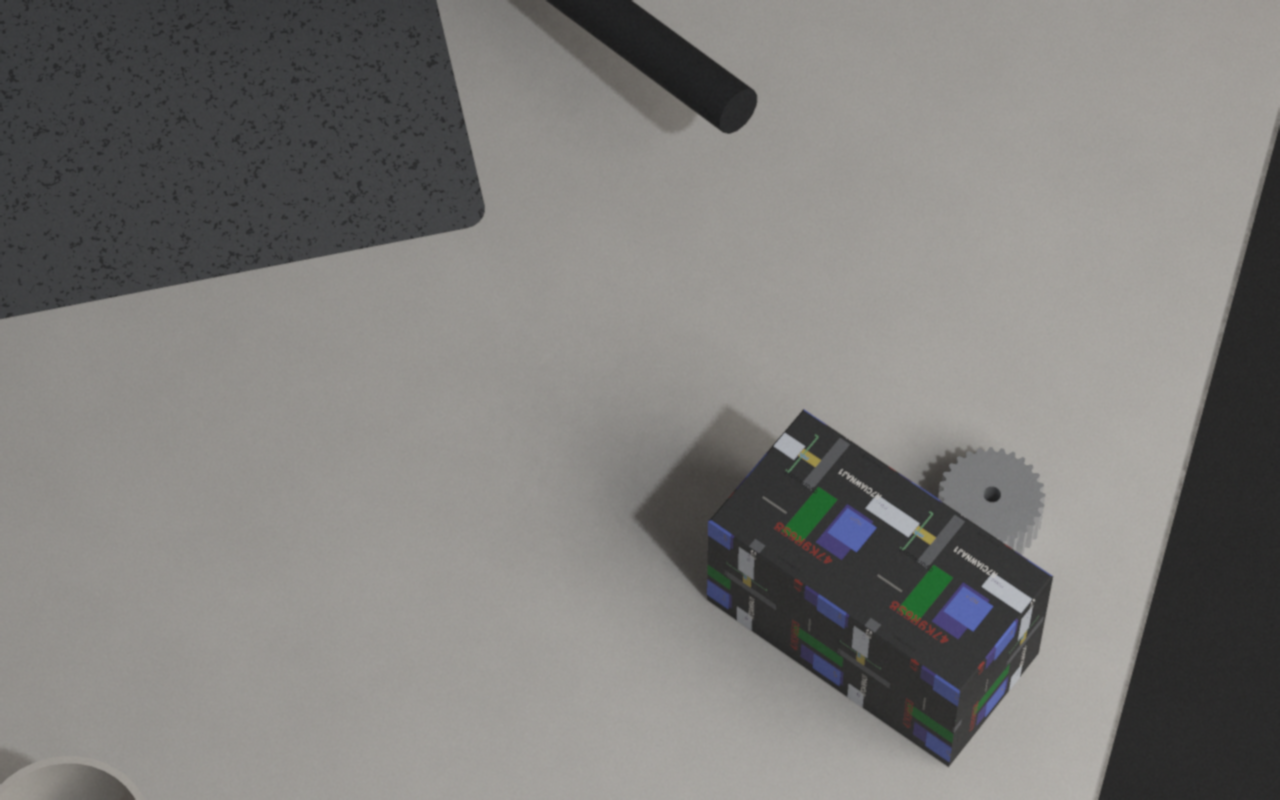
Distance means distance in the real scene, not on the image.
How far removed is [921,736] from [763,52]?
33.4cm

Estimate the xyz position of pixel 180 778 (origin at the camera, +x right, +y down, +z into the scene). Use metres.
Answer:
(-0.183, 0.151, 1.644)

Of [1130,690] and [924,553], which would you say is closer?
[924,553]

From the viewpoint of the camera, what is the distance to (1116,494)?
1.699m

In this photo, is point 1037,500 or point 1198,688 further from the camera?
point 1198,688

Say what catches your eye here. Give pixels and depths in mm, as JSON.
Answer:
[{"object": "box", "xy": [876, 586], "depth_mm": 1598}]

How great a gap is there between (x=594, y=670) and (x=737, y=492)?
10.4cm

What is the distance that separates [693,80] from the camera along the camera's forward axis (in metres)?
1.711

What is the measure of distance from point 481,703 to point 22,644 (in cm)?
18.9

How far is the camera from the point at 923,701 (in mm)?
1608

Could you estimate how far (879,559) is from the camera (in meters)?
1.604

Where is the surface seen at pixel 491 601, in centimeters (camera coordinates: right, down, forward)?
(-6.0, 8.2, 167.9)

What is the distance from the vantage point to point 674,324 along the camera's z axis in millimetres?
1738

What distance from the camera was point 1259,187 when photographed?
69.59 inches

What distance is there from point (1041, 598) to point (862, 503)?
79 millimetres

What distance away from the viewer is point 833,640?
5.318 feet

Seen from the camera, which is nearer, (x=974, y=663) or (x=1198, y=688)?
(x=974, y=663)

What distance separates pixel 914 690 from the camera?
1.605 metres
